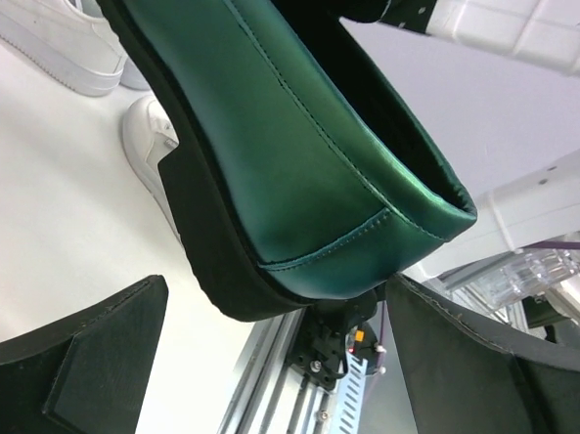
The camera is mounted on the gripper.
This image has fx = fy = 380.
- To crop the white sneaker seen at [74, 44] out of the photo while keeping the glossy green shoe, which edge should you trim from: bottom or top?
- Top.
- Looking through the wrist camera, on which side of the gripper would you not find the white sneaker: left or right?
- Right.
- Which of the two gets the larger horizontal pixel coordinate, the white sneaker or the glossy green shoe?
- The glossy green shoe.
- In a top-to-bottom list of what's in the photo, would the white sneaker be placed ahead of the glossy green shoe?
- Yes.
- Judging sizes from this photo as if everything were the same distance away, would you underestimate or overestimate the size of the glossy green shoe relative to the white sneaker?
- Overestimate.
